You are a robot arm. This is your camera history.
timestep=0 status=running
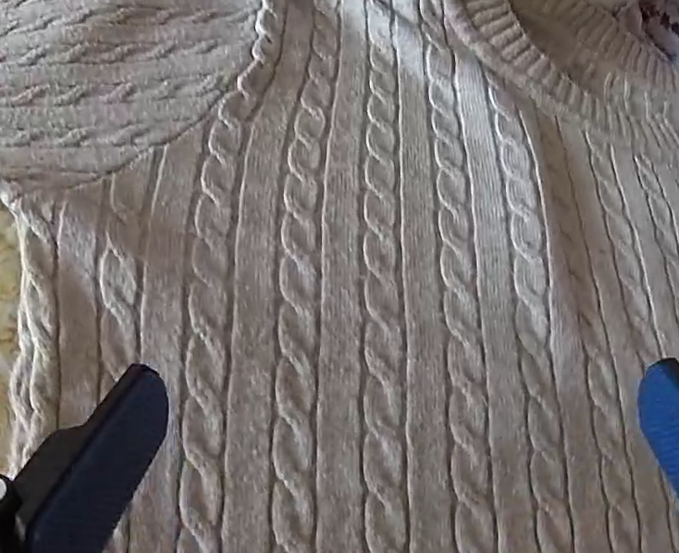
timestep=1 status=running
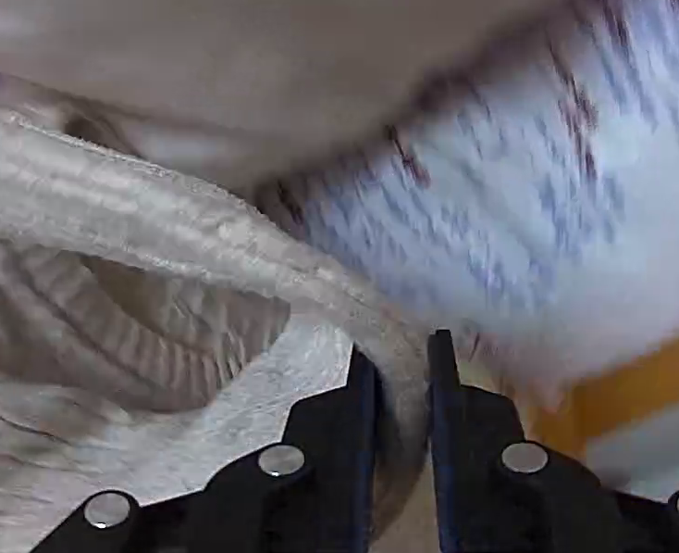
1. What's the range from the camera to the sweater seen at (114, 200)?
~9.2 cm
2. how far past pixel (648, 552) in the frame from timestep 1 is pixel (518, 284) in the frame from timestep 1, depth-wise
~25.2 cm
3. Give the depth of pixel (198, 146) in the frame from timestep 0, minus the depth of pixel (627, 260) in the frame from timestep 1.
-10.4 cm
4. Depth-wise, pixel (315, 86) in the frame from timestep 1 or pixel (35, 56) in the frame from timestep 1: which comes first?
pixel (35, 56) in the frame from timestep 1
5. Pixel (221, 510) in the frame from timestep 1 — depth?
~7.2 cm
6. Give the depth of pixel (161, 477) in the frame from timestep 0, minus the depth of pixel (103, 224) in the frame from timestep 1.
4.9 cm
